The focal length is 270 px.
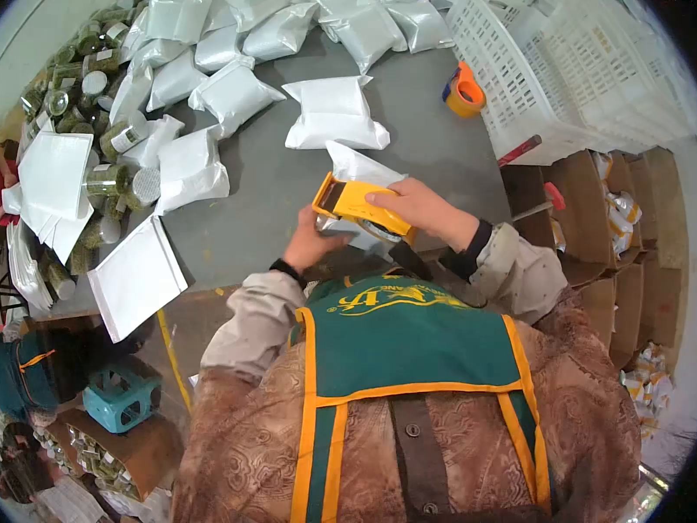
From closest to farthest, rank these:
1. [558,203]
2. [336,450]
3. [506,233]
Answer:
[336,450] < [506,233] < [558,203]

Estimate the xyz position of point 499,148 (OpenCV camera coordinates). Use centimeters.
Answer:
(42.6, -31.3, 61.3)

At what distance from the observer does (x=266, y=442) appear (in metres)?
0.160

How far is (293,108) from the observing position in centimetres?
57.7

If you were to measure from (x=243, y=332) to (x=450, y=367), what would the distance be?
0.278 meters

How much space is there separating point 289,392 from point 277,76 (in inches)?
29.25

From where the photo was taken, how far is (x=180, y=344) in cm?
119.8

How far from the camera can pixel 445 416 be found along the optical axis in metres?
0.154

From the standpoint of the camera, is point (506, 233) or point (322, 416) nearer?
point (322, 416)

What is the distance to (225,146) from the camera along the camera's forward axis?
583 millimetres

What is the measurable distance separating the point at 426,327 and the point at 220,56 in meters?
0.782

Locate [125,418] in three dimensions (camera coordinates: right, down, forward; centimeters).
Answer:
(-118.5, 86.3, 86.7)

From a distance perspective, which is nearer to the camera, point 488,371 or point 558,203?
point 488,371

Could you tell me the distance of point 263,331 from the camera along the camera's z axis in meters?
0.358

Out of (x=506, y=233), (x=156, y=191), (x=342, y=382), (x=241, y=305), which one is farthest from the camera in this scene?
(x=156, y=191)

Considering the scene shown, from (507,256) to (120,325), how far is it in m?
0.904

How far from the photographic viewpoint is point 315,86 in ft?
1.657

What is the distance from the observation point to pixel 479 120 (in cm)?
60.3

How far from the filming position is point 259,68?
22.59 inches

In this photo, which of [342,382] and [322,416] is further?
[342,382]

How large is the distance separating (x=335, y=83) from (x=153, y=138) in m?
0.471

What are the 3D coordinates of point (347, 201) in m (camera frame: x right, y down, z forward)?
(0.000, -0.093, 0.409)

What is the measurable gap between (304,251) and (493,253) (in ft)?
0.946
